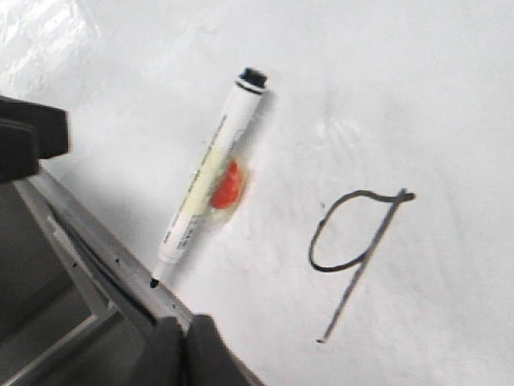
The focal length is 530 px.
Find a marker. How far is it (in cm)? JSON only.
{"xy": [241, 105], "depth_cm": 26.3}
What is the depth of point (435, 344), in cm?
21.9
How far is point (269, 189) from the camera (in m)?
0.281
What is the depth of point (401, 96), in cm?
23.0
